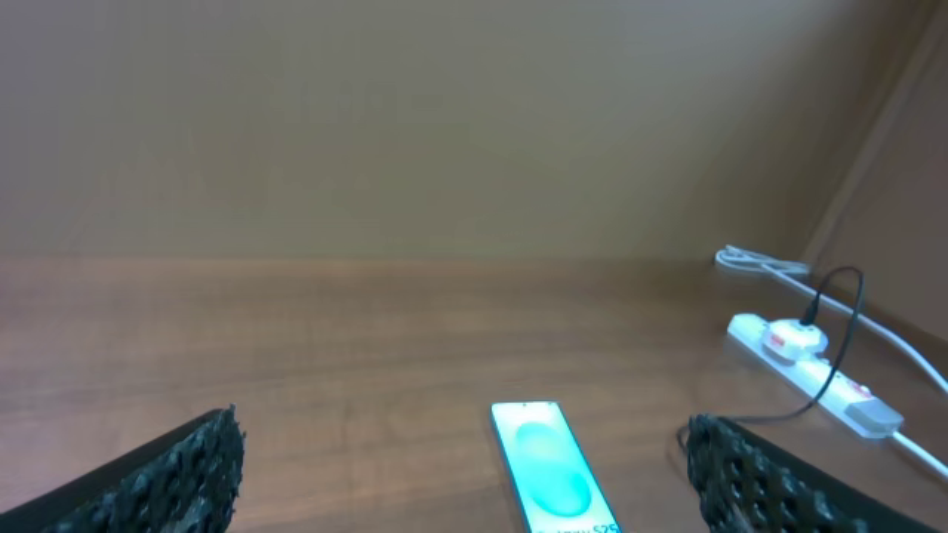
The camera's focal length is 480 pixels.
Could you estimate how far the phone at pixel (565, 505) is from the fingertips of the gripper?
A) 30.8 cm
B) 14.5 cm
Answer: A)
